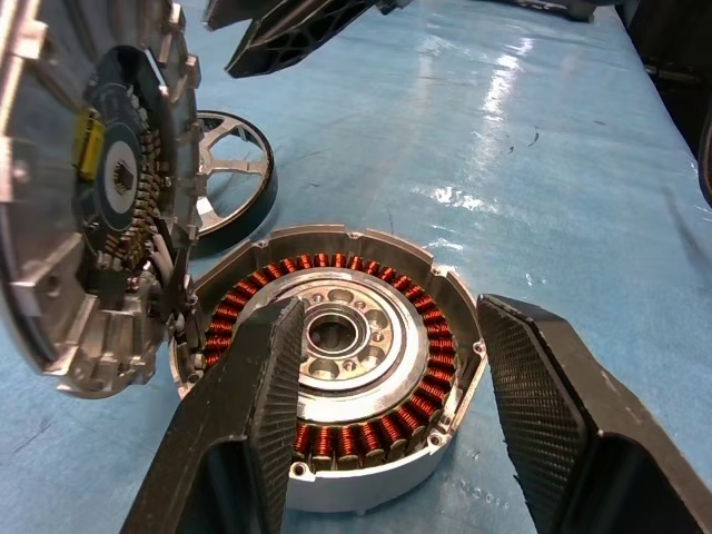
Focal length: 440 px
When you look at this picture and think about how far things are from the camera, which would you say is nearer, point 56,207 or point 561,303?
point 56,207
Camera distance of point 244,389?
2.7 inches
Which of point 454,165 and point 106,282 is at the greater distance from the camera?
point 454,165
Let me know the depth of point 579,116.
14.3 inches
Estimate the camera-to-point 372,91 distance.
14.6 inches
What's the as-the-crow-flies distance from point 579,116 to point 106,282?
15.1 inches
